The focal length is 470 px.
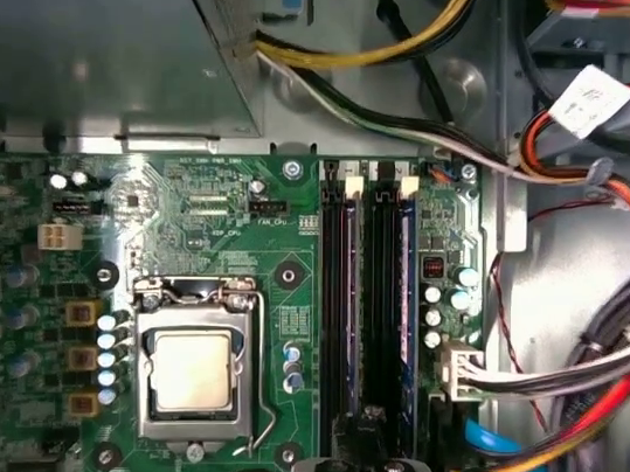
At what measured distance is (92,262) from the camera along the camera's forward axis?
19.1 cm

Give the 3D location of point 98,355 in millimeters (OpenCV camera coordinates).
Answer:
(-86, 48, 184)

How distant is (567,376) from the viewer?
14.1 cm

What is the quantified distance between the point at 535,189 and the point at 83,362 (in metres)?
0.204

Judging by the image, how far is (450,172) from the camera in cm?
18.7

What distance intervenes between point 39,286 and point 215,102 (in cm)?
11.0

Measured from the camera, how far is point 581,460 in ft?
0.457

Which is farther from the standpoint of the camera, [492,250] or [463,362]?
[492,250]

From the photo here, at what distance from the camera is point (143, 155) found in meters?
0.193

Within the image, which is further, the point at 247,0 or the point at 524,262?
the point at 524,262

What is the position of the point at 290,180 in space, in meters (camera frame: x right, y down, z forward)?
(-0.010, -0.023, 0.193)

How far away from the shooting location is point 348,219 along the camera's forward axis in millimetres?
182

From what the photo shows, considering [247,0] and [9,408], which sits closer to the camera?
[247,0]

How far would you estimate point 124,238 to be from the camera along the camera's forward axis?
0.628ft

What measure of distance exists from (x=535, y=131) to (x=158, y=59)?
0.128 m

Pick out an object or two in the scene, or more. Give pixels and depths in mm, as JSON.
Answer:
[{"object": "ram", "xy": [409, 297], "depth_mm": 170}, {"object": "green motherboard", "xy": [200, 213], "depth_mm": 192}]

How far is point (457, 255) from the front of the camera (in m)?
0.190

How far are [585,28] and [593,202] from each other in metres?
0.074
